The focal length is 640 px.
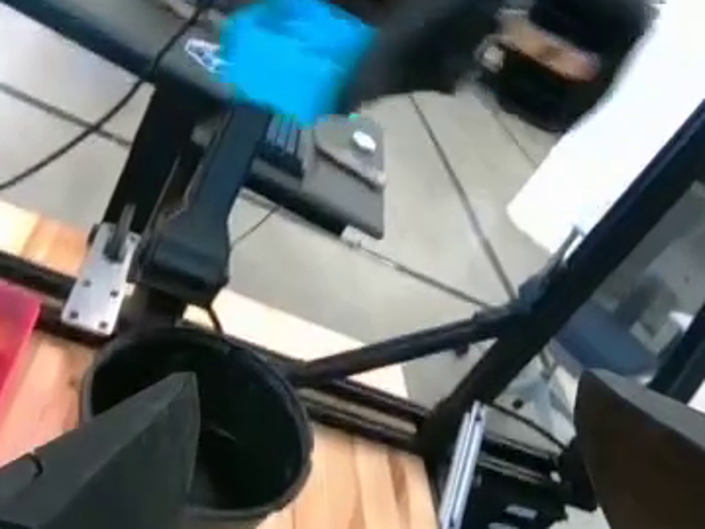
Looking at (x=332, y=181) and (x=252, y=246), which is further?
(x=252, y=246)

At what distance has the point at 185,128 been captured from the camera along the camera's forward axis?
1.004m

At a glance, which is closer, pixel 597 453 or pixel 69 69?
pixel 597 453

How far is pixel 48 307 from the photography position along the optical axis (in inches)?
24.27

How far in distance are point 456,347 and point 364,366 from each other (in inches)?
3.96

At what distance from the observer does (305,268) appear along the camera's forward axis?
2.710 m

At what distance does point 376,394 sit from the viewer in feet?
2.578

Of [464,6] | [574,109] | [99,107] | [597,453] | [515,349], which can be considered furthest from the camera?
[99,107]

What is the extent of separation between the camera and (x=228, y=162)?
1.897 feet

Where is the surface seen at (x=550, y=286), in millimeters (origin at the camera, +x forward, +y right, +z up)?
(650, 200, -22)

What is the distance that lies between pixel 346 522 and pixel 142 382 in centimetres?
25.7

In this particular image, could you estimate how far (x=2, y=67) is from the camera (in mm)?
2641

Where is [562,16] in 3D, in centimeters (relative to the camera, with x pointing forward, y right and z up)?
(23.2, 7.5, 8.8)

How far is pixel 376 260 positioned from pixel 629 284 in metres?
1.131

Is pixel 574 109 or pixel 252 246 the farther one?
pixel 252 246

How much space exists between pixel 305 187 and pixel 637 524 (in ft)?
3.223

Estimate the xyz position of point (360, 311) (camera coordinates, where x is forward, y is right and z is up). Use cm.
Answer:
(266.8, 3.1, -19.9)

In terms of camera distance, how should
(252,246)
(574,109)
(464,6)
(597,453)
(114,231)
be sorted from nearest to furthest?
(597,453) < (464,6) < (574,109) < (114,231) < (252,246)

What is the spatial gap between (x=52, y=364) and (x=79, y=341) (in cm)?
4.3

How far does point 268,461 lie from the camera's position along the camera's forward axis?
52.6 centimetres

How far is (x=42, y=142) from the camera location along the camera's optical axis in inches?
95.52

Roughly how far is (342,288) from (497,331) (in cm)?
207.9

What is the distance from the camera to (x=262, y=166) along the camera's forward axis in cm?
103.7
